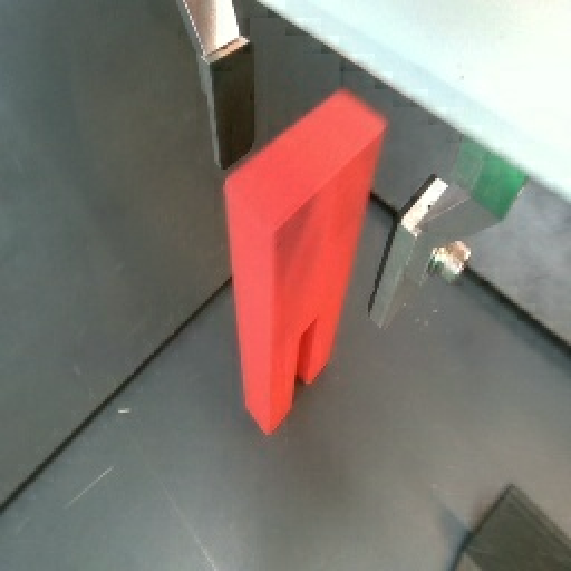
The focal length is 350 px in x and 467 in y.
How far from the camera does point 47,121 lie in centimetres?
20.6

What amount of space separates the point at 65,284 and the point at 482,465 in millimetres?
282

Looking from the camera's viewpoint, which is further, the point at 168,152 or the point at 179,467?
the point at 168,152

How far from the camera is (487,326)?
276 mm

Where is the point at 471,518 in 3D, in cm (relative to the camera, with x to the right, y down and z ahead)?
(11.9, 10.7, 21.4)

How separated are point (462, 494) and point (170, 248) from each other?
231 mm

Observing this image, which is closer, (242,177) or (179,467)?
(242,177)

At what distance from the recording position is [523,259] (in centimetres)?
27.3

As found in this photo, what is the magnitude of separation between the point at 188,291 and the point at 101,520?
12.2 cm

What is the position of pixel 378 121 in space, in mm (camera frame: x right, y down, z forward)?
(39, -49, 138)

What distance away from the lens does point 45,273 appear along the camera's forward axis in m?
0.209

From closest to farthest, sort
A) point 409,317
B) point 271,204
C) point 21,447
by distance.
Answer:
point 271,204 < point 21,447 < point 409,317

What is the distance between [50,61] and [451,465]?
0.314m

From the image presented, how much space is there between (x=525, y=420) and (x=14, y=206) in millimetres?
344

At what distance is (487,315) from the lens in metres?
0.281

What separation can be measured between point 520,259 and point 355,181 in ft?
0.688

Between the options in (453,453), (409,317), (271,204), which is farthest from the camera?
(409,317)

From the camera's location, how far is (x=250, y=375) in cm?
19.8

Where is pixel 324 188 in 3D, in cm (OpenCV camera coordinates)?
(1.6, -2.6, 12.2)

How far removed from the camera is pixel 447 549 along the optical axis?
0.206 meters

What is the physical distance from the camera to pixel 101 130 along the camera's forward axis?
8.77 inches

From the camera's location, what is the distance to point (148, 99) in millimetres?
238
